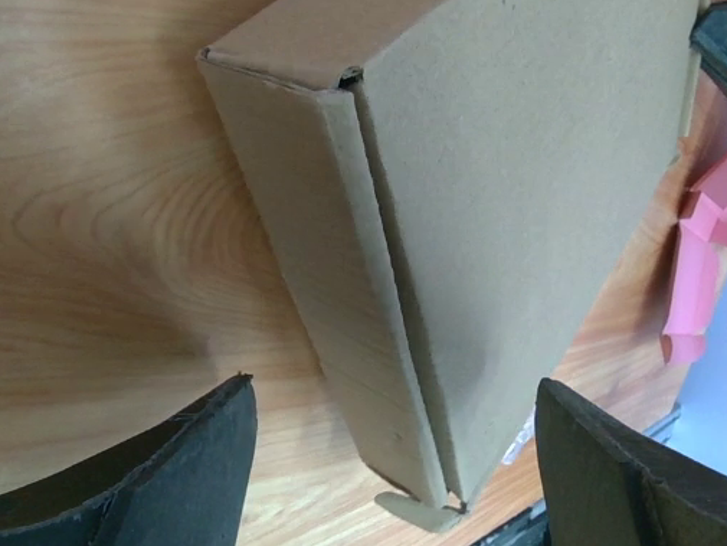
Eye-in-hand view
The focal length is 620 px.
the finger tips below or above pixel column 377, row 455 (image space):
Above.
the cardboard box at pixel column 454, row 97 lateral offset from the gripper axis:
Right by 11 millimetres.
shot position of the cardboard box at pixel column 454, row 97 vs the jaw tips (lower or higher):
Higher.
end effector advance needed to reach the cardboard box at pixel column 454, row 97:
24 millimetres.
